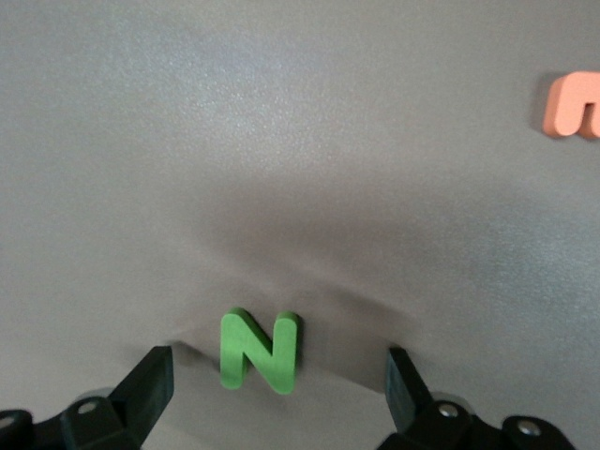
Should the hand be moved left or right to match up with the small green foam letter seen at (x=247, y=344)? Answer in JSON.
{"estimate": "left"}
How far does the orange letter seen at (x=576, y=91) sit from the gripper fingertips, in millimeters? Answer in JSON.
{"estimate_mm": 154}
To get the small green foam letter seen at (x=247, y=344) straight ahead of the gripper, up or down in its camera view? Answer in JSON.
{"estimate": "up"}
